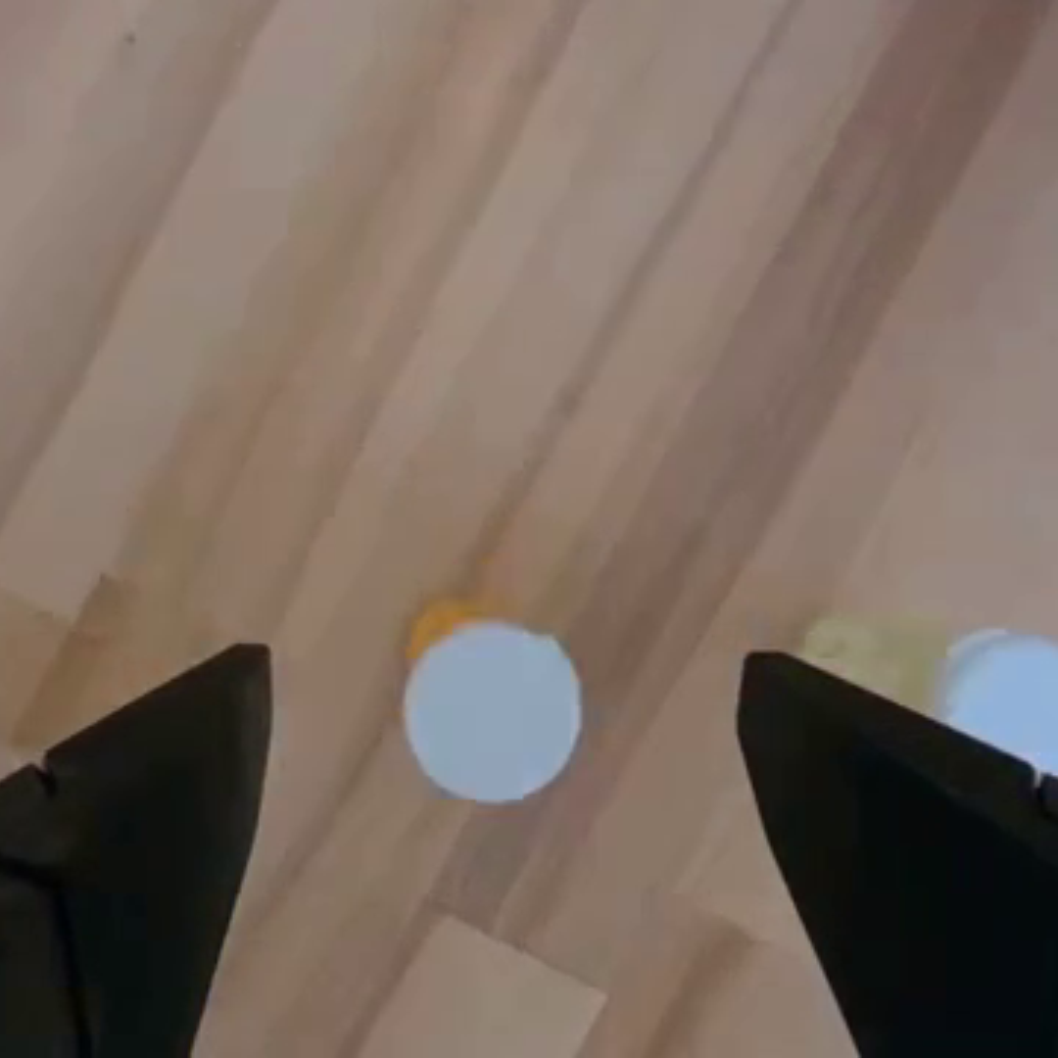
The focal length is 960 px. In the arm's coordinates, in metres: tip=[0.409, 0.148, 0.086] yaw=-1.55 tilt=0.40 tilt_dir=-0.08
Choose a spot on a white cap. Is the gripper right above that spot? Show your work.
White cap: at (492, 695)
Spot straight below the gripper: (499, 679)
Offset right in the image ≈ -0.001 m
Offset up in the image ≈ -0.002 m
Image right, in the arm's axes = (cos(yaw), sin(yaw)) = (cos(-1.55), sin(-1.55)) = (0.021, -1.000)
Image up, in the arm's axes = (-sin(yaw), cos(yaw)) = (1.000, 0.021)
Move = offset right · image right + offset up · image up = -0.001 · (0.021, -1.000) + (-0.002) · (1.000, 0.021) = (-0.002, 0.001) m
Target = tip + move = (0.409, 0.148) + (-0.002, 0.001) = (0.407, 0.149) m
Distance to move = √((-0.002)² + 0.001²) = 0.002 m
Lined up (within 0.02 m)? 0.002 < 0.02, so yes
